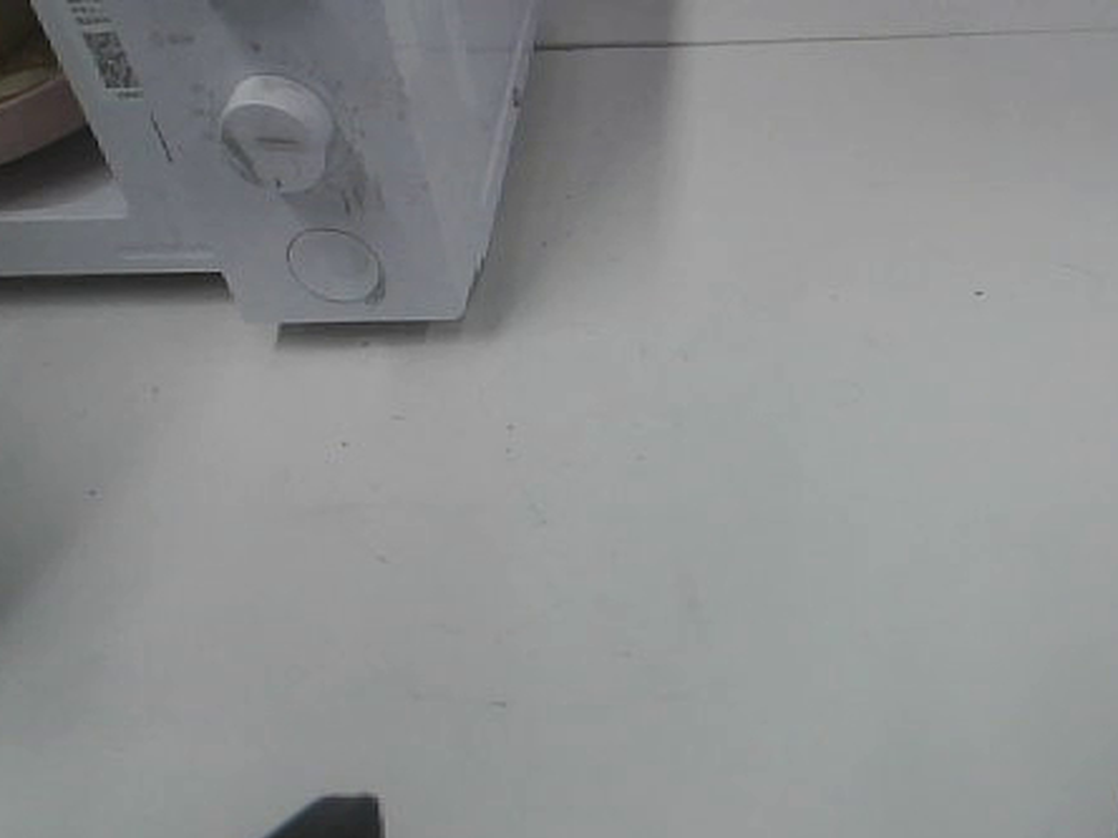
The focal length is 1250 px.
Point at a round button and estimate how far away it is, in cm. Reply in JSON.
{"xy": [336, 265], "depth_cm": 49.9}
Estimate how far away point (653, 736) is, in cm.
41.4
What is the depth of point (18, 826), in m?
0.402
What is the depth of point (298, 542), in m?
0.473
